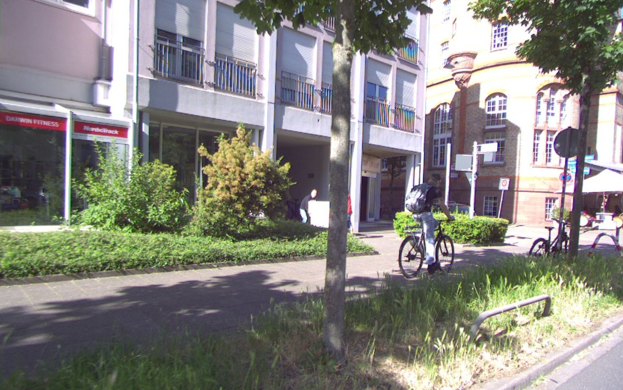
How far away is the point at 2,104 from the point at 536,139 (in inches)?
1172

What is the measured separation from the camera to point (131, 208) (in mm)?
7899

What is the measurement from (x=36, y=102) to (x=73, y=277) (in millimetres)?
6584

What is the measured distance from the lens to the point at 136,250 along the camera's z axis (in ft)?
21.8

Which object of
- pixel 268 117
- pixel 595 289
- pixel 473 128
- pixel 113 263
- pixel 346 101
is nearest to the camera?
pixel 346 101

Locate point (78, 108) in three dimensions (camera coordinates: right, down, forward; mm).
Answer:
(-6007, -2122, 10947)

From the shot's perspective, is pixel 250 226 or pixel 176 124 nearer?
pixel 250 226

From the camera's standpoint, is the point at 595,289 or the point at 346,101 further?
the point at 595,289

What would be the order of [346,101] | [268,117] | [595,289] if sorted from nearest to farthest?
1. [346,101]
2. [595,289]
3. [268,117]

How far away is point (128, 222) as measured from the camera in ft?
27.2

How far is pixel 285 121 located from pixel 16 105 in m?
7.27

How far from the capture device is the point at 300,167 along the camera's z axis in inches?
719

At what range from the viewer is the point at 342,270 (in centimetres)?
764

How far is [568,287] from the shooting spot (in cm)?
644

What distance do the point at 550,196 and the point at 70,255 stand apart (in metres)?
31.6

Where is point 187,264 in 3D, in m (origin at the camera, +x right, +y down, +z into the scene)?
(-2.02, 1.09, 6.87)

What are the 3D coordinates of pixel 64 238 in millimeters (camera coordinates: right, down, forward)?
(-3780, 642, 6432)

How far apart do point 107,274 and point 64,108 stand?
21.6ft

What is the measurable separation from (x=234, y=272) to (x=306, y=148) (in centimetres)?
1170

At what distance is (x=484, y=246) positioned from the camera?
42.3 ft

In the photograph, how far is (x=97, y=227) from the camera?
7.60m

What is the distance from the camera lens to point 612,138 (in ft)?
120

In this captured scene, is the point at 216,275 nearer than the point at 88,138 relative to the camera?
Yes
